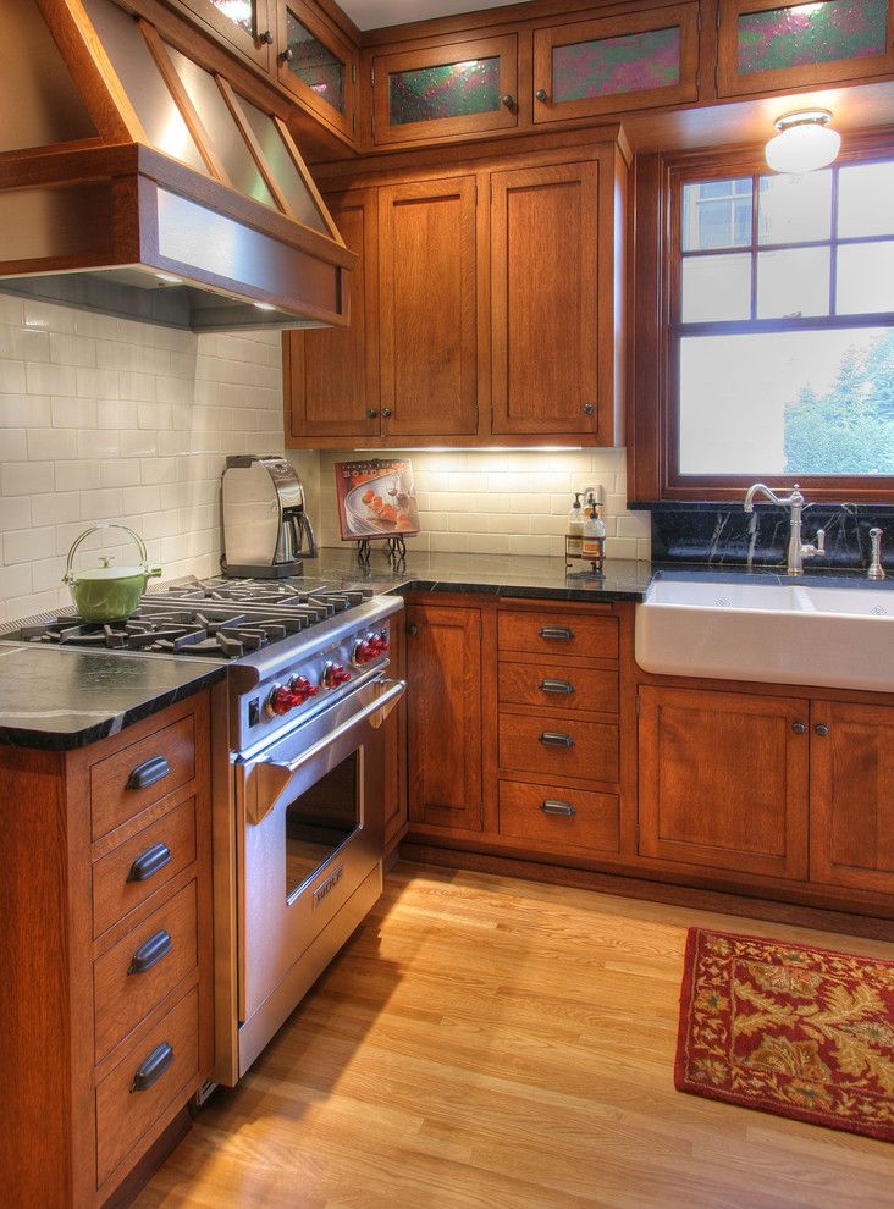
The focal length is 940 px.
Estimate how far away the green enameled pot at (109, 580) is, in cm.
210.5
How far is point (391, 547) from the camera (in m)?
3.314
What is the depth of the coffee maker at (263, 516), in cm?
294.1
